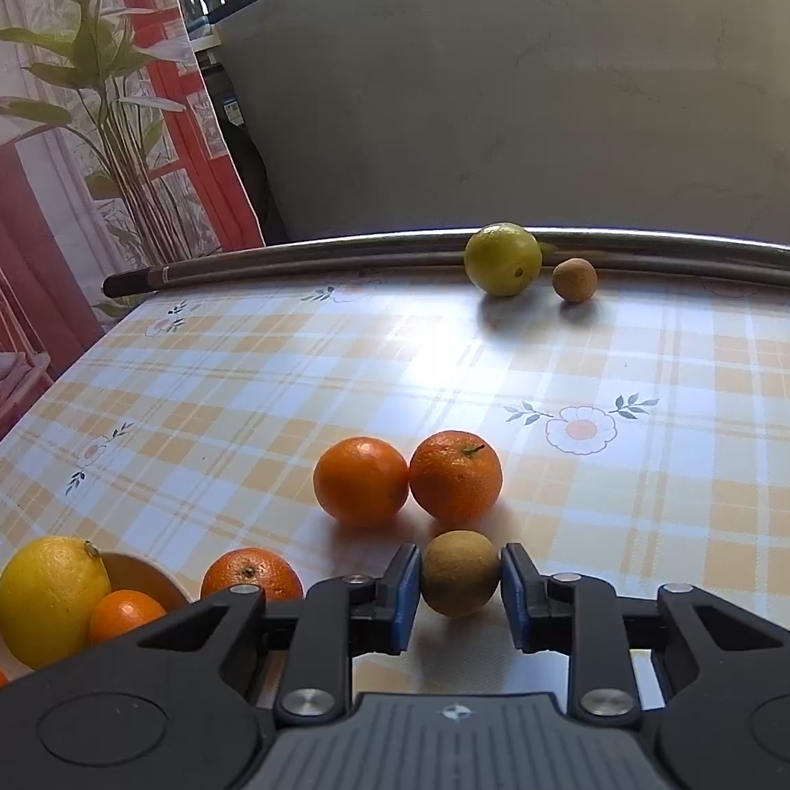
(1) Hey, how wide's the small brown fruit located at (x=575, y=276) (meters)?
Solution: 0.03 m
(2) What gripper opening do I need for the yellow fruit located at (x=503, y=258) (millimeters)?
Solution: 45 mm
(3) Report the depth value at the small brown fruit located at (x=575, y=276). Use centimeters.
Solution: 28 cm
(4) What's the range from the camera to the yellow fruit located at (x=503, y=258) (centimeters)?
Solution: 29 cm
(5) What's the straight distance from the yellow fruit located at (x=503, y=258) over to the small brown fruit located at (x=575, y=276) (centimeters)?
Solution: 4 cm
